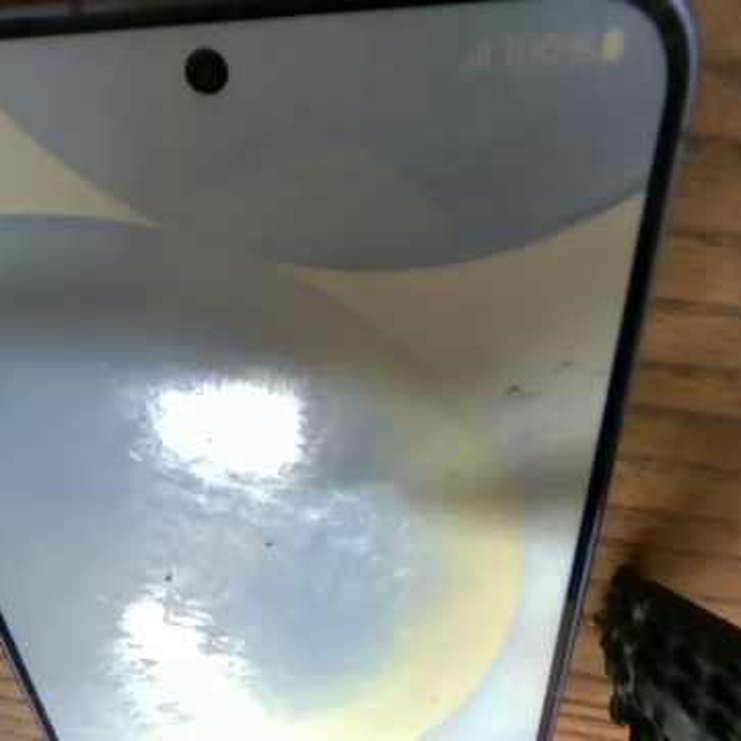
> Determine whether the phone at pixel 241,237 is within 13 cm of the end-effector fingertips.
yep
